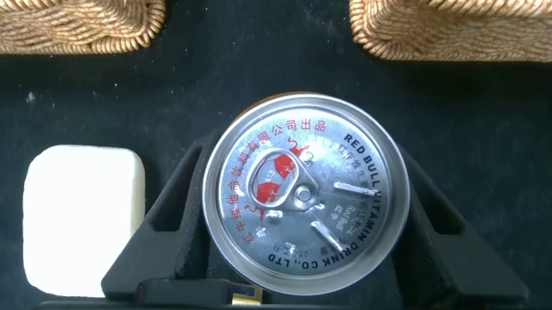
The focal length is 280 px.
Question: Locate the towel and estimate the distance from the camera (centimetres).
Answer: I'd need a view that shows the towel, and this one doesn't.

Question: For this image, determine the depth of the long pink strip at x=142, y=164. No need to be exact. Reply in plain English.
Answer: I don't see the long pink strip anywhere in the frame.

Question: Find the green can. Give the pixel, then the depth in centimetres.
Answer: I can't see the green can here.

Question: I'm wondering how far the point at x=179, y=108 is from the point at x=292, y=34. No need to be exact. Reply in plain English.
Answer: From the point at x=292, y=34 to the point at x=179, y=108 it is 8 centimetres.

Question: Find a gold drink can. Give the pixel, then the depth in centimetres.
Answer: x=307, y=198, 9 centimetres

